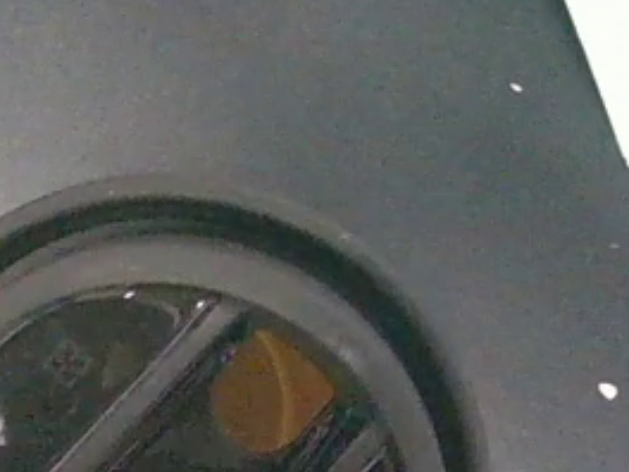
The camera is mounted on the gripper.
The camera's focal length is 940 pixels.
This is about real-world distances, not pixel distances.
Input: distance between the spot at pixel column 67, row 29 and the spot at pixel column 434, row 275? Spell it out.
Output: one hundred twelve millimetres
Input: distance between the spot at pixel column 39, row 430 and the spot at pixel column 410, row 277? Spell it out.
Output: one hundred forty-five millimetres
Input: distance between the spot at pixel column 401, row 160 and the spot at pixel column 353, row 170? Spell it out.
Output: twelve millimetres
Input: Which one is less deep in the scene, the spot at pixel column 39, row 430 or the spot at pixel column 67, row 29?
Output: the spot at pixel column 39, row 430
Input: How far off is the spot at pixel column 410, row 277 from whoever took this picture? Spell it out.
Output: two hundred forty-three millimetres
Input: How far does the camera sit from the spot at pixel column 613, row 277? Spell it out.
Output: two hundred fifty-one millimetres
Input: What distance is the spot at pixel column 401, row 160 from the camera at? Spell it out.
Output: two hundred forty-four millimetres
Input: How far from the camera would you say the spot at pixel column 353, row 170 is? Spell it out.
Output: two hundred forty-two millimetres
